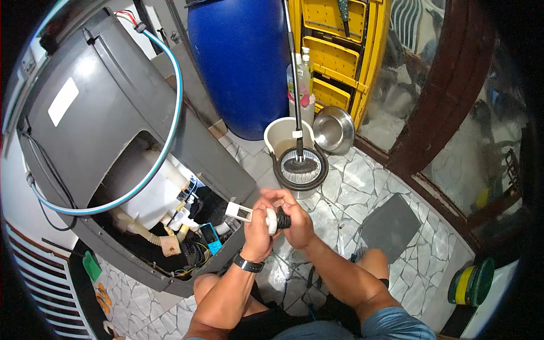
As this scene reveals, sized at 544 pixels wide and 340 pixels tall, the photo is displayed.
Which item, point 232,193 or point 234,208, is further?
point 232,193

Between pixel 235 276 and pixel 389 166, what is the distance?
108.7cm

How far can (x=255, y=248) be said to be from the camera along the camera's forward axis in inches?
12.24

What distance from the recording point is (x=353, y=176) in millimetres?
960

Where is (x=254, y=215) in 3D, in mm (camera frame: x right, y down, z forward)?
(-24, 92, 325)

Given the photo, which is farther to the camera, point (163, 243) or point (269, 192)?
point (163, 243)

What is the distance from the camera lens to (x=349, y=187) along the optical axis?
36.47 inches

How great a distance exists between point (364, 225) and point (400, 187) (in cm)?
38.3

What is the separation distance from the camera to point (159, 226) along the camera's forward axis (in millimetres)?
535

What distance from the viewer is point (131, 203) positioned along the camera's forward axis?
39.8cm

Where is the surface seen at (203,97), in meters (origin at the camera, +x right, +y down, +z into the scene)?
(-0.397, -0.433, 0.965)

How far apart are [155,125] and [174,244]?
1.253 ft

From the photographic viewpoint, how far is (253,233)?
31.5cm

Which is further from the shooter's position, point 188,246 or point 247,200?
point 188,246

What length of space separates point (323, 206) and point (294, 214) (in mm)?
636

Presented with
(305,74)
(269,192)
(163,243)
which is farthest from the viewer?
(305,74)

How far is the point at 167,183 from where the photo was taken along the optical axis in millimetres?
454

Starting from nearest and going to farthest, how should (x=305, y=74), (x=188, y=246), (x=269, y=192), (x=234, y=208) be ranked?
(x=234, y=208) → (x=269, y=192) → (x=188, y=246) → (x=305, y=74)

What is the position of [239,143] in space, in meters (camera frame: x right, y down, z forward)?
(-0.191, -0.166, 1.193)

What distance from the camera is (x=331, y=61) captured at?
722 mm

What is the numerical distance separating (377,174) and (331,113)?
0.483 metres

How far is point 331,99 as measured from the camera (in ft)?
2.993

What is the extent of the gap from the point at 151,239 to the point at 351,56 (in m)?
1.071
